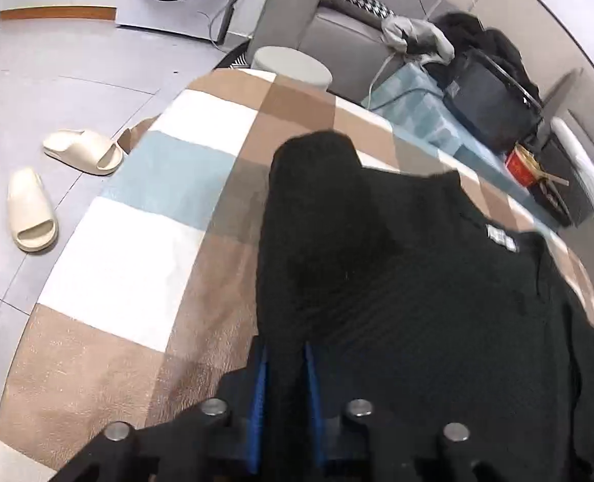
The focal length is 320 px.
The estimated depth of point 276,4 from the camera is 38 inches.
Point 289,464 is at a depth of 4 inches.
In the comparison between point 156,346 and point 176,23, the closer to the camera is point 156,346.
Checking point 428,197 against point 295,48, the farther from the camera turns out to be point 295,48.
